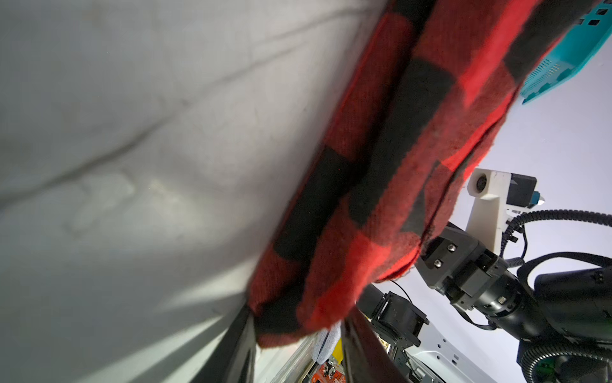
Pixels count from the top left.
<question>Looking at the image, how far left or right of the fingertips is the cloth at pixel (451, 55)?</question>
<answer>The sideways correction needed to align the end effector with the cloth at pixel (451, 55) is 3.5 cm right.</answer>
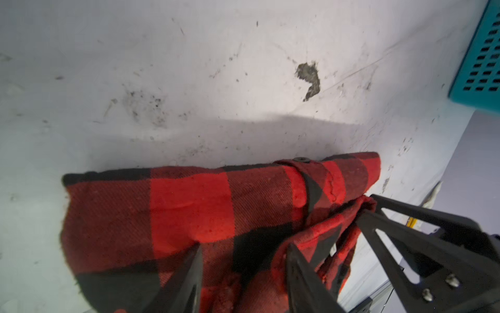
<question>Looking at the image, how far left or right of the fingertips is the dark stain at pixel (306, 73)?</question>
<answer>The sideways correction needed to align the end effector with the dark stain at pixel (306, 73) is 4.9 cm right.</answer>
